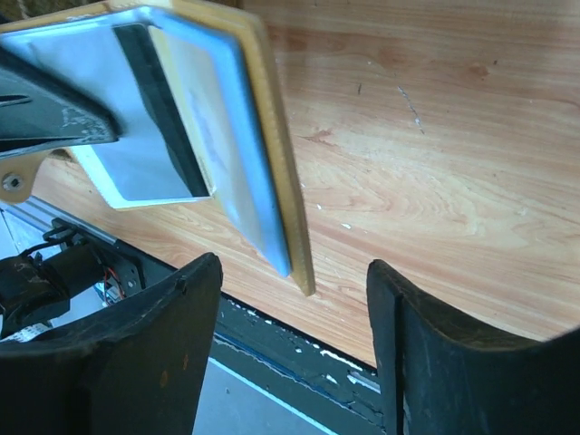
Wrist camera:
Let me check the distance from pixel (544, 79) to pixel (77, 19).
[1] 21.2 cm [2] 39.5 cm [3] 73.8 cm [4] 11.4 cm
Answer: 1
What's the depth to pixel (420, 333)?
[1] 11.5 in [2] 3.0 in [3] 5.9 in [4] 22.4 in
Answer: 2
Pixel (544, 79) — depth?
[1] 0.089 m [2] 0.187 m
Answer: 2
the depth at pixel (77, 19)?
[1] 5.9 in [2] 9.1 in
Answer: 1
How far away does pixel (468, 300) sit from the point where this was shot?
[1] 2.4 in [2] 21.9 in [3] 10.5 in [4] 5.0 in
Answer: 3
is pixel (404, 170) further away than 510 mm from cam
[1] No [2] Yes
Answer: 1
